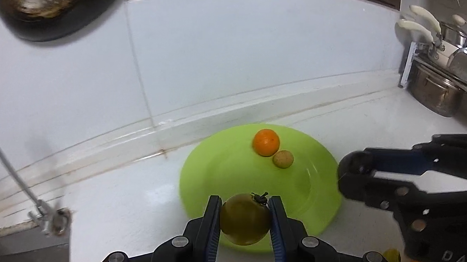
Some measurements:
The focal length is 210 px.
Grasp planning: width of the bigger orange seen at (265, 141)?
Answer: 4 cm
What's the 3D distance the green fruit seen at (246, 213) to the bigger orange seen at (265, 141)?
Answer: 21 cm
